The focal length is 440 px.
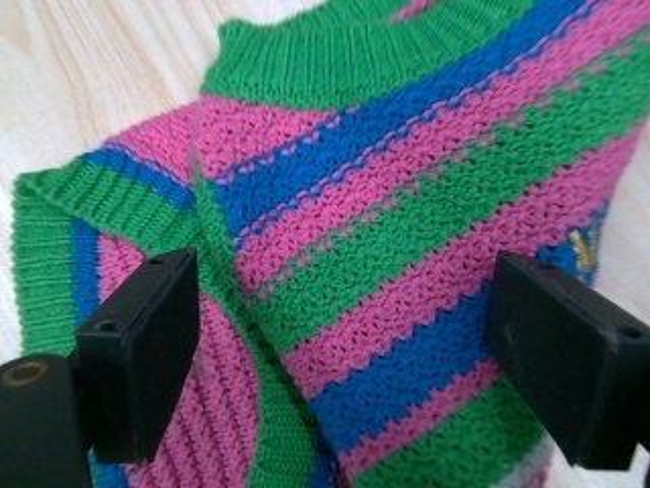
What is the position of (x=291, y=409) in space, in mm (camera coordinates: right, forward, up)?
(-9, 118, -45)

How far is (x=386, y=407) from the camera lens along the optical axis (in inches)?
3.95

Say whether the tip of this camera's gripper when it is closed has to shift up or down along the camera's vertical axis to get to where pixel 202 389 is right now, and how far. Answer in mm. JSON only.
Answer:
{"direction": "down", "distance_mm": 32}

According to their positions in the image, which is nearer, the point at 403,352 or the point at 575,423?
the point at 575,423

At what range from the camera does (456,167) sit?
0.094 metres

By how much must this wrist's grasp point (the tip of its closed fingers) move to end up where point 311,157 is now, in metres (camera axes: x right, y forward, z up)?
(-0.006, 0.002, 0.029)

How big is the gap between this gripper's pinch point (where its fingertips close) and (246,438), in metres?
0.052

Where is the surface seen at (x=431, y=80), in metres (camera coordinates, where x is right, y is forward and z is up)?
(0.027, 0.115, 0.042)

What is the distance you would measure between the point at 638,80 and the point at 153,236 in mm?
128

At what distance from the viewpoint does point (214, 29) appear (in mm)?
141

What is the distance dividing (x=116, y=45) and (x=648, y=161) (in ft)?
0.556

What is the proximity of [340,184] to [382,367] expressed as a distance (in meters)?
0.046

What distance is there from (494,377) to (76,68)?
15.0 centimetres

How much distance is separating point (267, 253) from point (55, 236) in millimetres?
67

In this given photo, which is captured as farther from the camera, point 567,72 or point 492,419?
point 567,72

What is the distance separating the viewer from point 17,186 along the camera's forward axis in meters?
0.122

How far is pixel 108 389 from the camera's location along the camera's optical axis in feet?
0.203

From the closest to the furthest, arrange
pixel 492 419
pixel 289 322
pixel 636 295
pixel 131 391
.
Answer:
pixel 131 391 < pixel 492 419 < pixel 289 322 < pixel 636 295

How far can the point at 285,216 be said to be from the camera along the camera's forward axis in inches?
4.37

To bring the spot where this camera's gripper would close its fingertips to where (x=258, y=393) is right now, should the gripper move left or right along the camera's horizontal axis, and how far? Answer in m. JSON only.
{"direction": "left", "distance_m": 0.020}

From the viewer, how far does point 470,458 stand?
0.274 feet

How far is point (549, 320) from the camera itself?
0.237ft

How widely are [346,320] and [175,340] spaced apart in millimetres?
41

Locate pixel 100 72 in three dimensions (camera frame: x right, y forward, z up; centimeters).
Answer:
(-7.3, 13.9, 5.6)

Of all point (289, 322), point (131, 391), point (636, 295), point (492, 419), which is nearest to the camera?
point (131, 391)

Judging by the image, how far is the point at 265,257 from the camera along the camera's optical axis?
0.109 meters

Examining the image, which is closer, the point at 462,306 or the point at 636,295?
the point at 462,306
